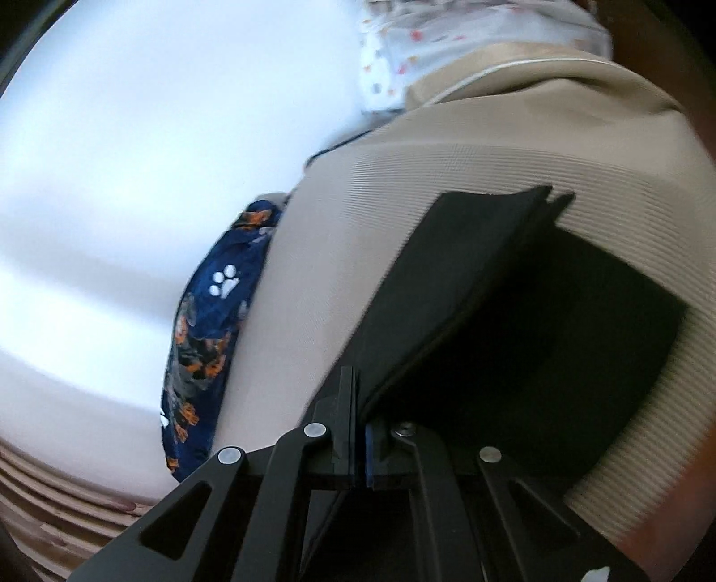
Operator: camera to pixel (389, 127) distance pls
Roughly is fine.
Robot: approx. 13 inches
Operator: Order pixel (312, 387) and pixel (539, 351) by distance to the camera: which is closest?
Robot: pixel (539, 351)
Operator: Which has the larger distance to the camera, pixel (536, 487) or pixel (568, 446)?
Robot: pixel (568, 446)
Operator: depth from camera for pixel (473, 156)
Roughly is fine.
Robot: approx. 7 inches
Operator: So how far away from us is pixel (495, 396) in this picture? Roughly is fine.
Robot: approx. 4 inches
